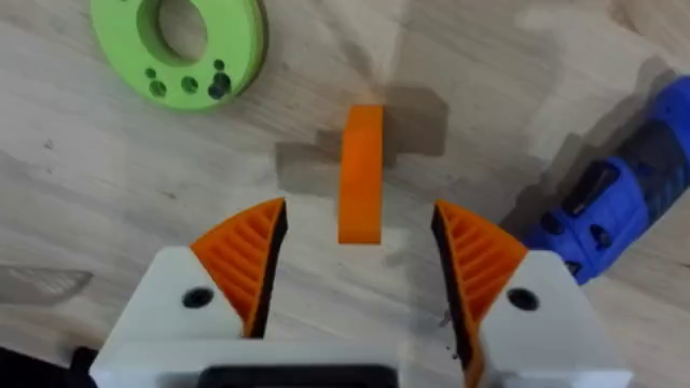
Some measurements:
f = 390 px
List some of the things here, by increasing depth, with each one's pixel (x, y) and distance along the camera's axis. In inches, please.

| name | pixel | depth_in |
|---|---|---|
| orange rectangular block | [361, 168] | 7.4 |
| green plastic ring | [128, 33] | 8.3 |
| blue power tool | [619, 196] | 8.5 |
| metal blade | [18, 285] | 13.2 |

